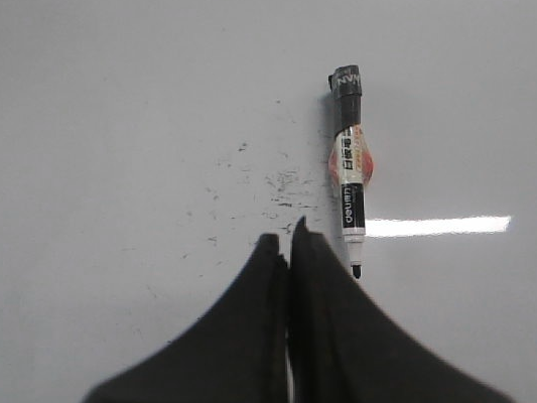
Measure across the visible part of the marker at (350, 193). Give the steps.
True span ≈ 12.9 cm
Endpoints: (350, 65), (350, 265)
Span in the image = 265 - 65 = 200 px
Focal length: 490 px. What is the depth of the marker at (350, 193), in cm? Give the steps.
Depth = focal length × true span / span in the image = 490 × 12.9 / 200 = 31.6 cm
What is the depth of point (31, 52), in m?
0.363
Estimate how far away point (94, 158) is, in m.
0.346
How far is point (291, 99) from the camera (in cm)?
35.2
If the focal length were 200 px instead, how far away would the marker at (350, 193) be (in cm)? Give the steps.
Depth = focal length × true span / span in the image = 200 × 12.9 / 200 = 12.9 cm
